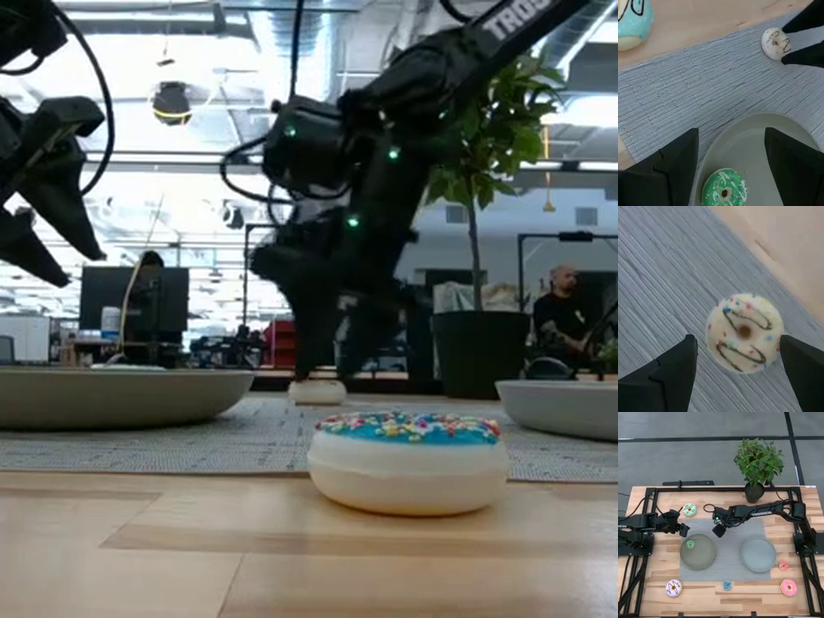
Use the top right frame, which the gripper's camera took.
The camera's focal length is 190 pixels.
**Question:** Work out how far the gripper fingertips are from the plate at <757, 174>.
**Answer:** 13.8 cm

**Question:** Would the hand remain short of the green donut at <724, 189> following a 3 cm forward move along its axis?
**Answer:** yes

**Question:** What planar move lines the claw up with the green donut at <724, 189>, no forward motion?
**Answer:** 0.2 cm to the left; 8.9 cm down

